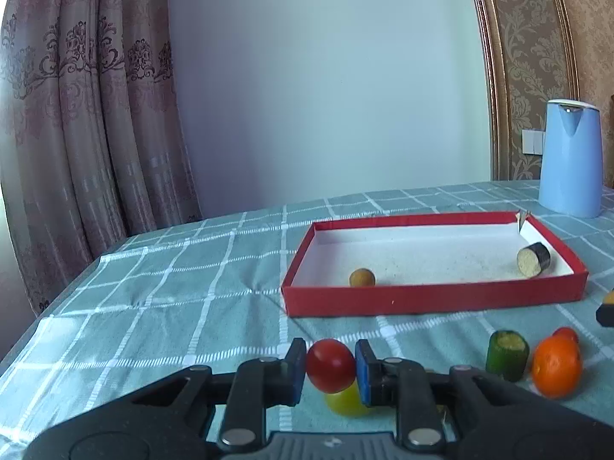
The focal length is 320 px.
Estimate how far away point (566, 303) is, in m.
0.264
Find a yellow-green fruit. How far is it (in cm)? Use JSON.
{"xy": [361, 277], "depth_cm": 31.9}
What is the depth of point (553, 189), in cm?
51.2
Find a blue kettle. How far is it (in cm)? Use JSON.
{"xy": [572, 176], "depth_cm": 46.8}
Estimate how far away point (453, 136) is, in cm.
107.3
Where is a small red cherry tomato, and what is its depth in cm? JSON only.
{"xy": [330, 363], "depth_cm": 13.6}
